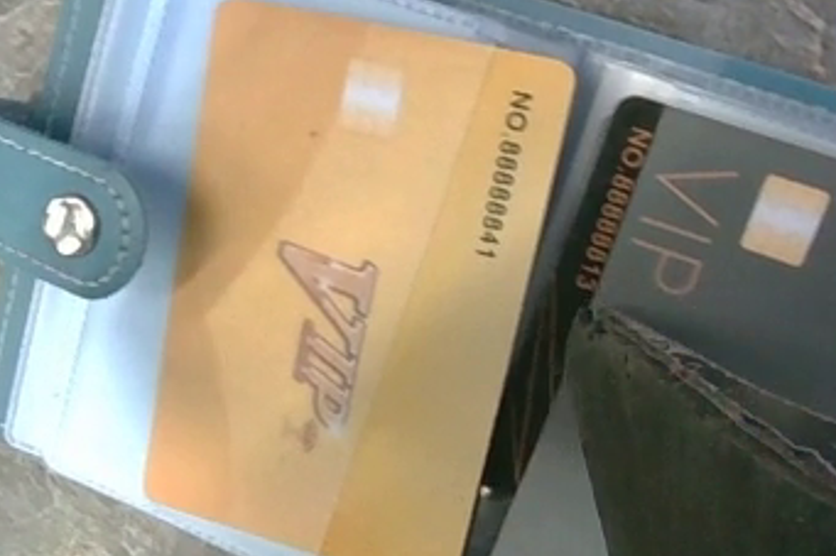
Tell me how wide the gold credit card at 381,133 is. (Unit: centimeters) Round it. About 5cm.
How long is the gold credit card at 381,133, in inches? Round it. 3in, roughly.
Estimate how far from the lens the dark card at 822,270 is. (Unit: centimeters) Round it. Estimated at 15cm.
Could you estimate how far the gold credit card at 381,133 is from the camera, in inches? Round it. Roughly 6in from the viewpoint.
